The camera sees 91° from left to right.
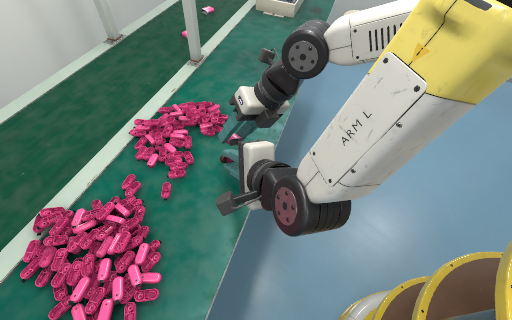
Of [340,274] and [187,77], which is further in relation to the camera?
[340,274]

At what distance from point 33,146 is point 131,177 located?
28.4cm

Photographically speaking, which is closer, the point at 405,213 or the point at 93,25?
the point at 93,25

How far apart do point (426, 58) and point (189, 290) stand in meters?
0.487

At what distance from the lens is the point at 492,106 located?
2.111m

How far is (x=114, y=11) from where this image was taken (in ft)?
3.757

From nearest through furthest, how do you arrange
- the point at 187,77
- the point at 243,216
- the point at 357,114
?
1. the point at 357,114
2. the point at 243,216
3. the point at 187,77

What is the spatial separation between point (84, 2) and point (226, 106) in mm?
777

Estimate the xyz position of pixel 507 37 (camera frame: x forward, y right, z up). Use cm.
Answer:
(13.6, 13.5, 6.6)

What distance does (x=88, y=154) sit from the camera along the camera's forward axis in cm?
63.8

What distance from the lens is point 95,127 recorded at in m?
0.696

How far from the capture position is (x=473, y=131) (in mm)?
1904

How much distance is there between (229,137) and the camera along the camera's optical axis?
22.01 inches

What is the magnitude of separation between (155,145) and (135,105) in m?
0.193

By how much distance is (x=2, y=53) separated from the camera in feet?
2.633

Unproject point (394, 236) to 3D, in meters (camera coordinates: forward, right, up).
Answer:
(1.351, 0.738, -0.408)

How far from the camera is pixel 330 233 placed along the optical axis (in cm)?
134.0

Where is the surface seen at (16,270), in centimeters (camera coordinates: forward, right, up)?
(46.8, -44.2, -20.4)

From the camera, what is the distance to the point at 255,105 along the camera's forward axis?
17.85 inches

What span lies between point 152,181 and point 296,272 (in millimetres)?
893

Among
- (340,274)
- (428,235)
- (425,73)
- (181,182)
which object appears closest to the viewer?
(425,73)

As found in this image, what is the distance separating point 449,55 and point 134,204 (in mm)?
581

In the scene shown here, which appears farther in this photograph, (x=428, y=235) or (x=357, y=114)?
(x=428, y=235)
